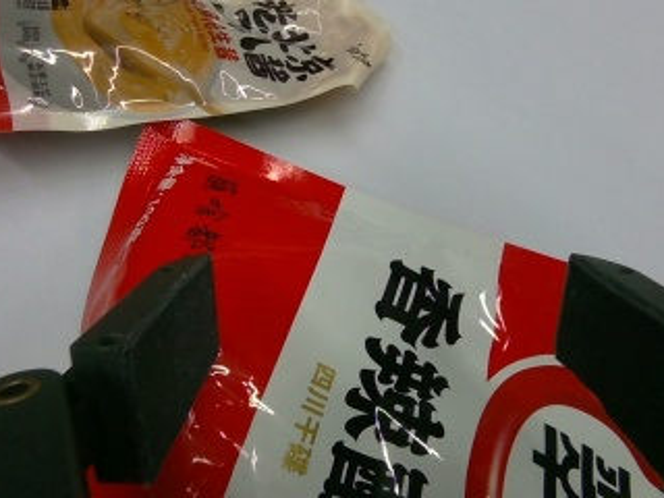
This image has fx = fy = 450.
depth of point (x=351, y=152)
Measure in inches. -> 6.6
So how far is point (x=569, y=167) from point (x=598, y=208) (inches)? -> 0.8
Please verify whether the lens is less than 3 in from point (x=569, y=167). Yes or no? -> no
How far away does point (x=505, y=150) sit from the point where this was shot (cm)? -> 17.9
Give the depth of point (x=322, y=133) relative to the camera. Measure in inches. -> 6.7
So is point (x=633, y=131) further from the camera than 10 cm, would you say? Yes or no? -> yes
